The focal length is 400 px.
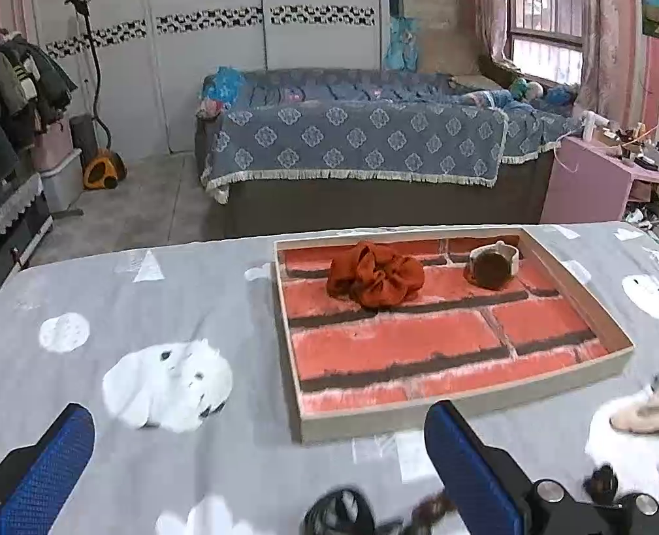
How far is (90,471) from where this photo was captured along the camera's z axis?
0.225 metres

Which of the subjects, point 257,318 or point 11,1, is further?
point 11,1

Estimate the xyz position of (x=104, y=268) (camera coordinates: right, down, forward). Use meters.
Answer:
(-0.276, -0.002, 0.444)

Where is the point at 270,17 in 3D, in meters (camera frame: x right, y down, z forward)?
(-0.400, -2.110, 2.902)

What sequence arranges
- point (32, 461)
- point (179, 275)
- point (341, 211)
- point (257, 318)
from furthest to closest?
point (341, 211), point (179, 275), point (257, 318), point (32, 461)

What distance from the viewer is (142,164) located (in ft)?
10.431

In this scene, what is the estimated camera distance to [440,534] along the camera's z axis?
8.26 inches

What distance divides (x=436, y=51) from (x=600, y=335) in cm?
372.1

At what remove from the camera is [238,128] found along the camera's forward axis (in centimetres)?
141.6

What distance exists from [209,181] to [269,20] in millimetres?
2274

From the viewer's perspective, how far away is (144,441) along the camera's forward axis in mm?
254

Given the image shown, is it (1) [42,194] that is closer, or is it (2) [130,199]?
(1) [42,194]

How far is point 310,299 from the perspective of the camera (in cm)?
41.1

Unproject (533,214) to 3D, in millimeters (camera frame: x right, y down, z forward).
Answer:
(1130, -301, 2010)

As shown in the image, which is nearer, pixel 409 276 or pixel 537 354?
pixel 537 354

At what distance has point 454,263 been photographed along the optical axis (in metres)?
0.477

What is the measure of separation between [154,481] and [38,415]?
127 mm

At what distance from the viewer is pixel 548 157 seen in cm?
183.4

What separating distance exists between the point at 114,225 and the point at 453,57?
10.789 ft

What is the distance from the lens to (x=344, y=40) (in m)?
3.142

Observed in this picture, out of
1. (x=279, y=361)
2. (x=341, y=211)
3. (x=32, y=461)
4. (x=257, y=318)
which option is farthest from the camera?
(x=341, y=211)

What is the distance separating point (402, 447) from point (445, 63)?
388.9 cm

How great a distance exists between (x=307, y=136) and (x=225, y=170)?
0.340 m
